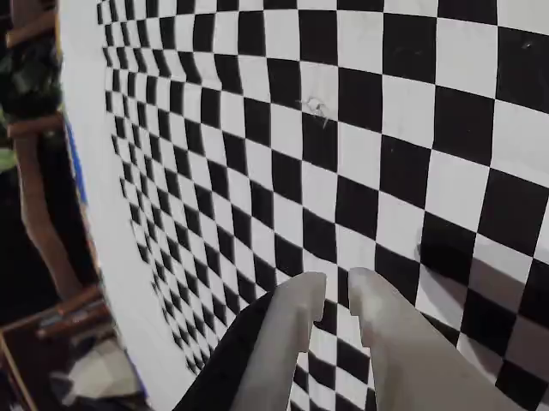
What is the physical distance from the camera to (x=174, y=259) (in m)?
0.35

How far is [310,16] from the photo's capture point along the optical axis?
0.518 ft

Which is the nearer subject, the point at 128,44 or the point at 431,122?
the point at 431,122

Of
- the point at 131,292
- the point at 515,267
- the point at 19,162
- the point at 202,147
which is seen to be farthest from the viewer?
the point at 19,162

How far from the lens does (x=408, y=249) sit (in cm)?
15.8

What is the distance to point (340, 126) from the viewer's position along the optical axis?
0.17 meters

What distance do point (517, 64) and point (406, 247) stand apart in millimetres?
77

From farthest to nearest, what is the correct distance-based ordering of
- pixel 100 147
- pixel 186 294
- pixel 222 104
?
pixel 100 147, pixel 186 294, pixel 222 104

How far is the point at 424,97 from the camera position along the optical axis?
134 millimetres

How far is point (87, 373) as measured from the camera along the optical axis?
118.9cm

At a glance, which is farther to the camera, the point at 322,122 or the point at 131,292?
the point at 131,292

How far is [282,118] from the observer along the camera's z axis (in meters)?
0.19

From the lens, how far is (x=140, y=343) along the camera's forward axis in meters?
0.58

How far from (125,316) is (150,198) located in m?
0.33

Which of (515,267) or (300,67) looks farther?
(300,67)

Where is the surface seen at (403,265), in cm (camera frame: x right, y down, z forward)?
(3.4, 2.2, 16.3)

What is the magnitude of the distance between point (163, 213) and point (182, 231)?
2.7 centimetres

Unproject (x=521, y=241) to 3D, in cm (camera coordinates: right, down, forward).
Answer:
(6.1, 1.1, 12.2)

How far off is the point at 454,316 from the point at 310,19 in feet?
0.38

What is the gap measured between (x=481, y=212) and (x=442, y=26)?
55 mm

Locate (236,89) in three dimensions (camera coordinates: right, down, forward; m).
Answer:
(-0.033, -0.052, 0.209)

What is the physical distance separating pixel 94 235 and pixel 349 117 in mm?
529

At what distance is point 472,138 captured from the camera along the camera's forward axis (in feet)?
0.41
